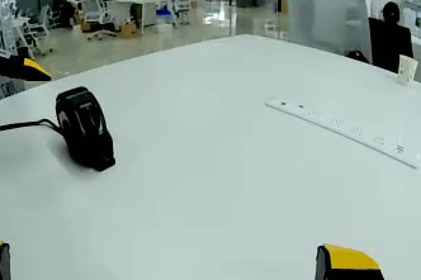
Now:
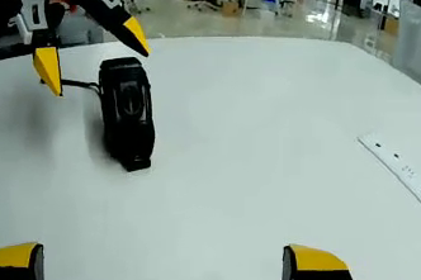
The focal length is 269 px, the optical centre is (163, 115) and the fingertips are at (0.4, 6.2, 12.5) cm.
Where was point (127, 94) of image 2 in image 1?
[87, 111]
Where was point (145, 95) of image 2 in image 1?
[99, 111]
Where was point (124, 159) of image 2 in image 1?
[95, 163]
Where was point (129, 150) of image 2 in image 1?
[97, 155]
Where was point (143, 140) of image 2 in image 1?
[105, 144]
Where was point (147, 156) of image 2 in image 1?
[111, 156]
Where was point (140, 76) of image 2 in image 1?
[91, 98]
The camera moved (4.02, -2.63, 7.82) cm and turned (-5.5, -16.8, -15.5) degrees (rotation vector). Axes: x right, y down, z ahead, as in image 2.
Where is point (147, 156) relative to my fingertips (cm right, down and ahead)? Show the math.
In image 1: (111, 156)
Lens distortion: small
With the camera's turn undone = (111, 156) rotated by (5.5, 16.8, 15.5) degrees = (184, 125)
Parallax in x = 184 - 147 = 37 px
Pixels from centre = 184 - 163 = 21 px
Depth = (focal length × move right - pixels from centre × move ahead) / parallax = (269 × 4.02 - 21 × 7.82) / 37 = (1081.38 - 164.22) / 37 = 917.16 / 37 = 24.8 cm
Right of the camera = (x - centre x) × depth / focal length = (147 - 163) × 24.8 / 269 = -1.5 cm
Down from the camera = (y - centre y) × depth / focal length = (156 - 115) × 24.8 / 269 = 3.8 cm
Offset = (right, down, depth) - fingertips = (-1.5, 3.8, 24.8) - (0.4, 6.2, 12.5) = (-1.9, -2.4, 12.3) cm
Between the fingers? no
